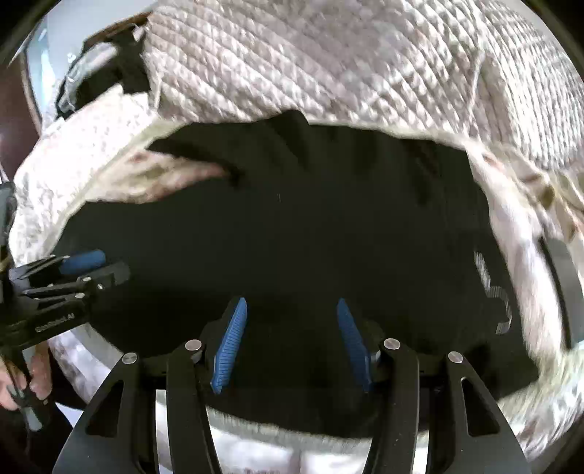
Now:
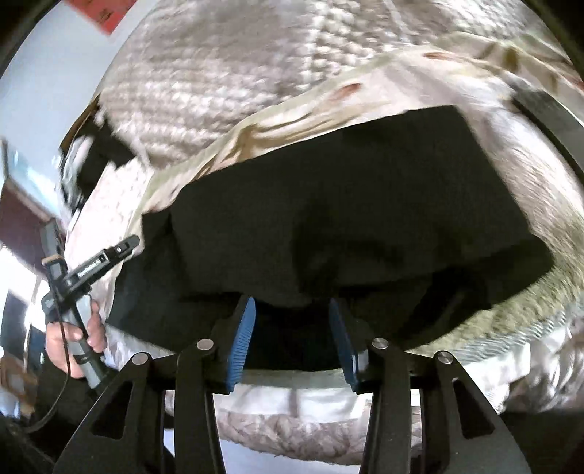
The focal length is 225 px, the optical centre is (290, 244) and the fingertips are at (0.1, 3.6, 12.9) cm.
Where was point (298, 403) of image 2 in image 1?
[301, 463]
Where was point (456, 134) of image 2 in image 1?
[492, 248]
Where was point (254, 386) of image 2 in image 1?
[242, 439]
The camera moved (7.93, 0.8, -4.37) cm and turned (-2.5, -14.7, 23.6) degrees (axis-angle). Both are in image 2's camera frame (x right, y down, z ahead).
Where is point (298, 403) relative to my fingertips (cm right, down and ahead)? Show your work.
In image 1: (301, 463)
Lens distortion: too large to triangulate
Depth: about 13.0 cm
Right of the camera: about 0.6 cm
Down from the camera: about 11.3 cm
Offset = (right, down, depth) - fingertips = (0.6, 11.3, 13.0) - (0.1, 3.6, 12.9) = (0.5, 7.7, 0.1) cm
Between the fingers? no
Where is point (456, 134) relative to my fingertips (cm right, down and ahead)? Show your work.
In image 1: (492, 248)
Lens distortion: too large to triangulate
Depth: about 12.4 cm
Right of the camera: about 13.0 cm
Down from the camera: about -8.6 cm
Offset = (right, down, depth) - fingertips = (13.0, -8.6, 12.4) - (0.1, 3.6, 12.9) = (12.9, -12.2, -0.5) cm
Between the fingers? no
